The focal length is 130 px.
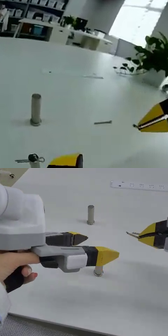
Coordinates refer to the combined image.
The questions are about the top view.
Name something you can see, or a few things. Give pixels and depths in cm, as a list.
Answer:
- loose cotter pin (103, 123): 32.3 cm
- potted plant (161, 57): 73.0 cm

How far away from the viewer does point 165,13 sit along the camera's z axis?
7.629 ft

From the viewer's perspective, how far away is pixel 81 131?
27.9cm

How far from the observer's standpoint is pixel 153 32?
102.04 inches

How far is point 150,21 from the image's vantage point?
2783 mm

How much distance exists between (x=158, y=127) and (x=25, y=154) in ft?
0.743

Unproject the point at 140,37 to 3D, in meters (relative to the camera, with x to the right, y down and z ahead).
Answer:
(1.350, -1.235, 3.040)

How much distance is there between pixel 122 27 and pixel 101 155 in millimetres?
4082

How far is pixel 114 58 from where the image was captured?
122.3 centimetres

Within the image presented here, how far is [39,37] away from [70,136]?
487.8 cm

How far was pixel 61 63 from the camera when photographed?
0.636 metres

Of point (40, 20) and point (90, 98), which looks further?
point (40, 20)

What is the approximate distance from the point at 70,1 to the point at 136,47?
4925 millimetres

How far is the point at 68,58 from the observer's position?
740mm

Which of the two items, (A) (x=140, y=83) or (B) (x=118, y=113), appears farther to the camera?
(A) (x=140, y=83)

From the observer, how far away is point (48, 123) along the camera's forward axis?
0.275 metres

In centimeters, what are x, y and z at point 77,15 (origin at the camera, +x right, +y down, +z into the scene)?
(-46.8, -277.0, 496.6)

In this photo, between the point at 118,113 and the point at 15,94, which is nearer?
the point at 15,94
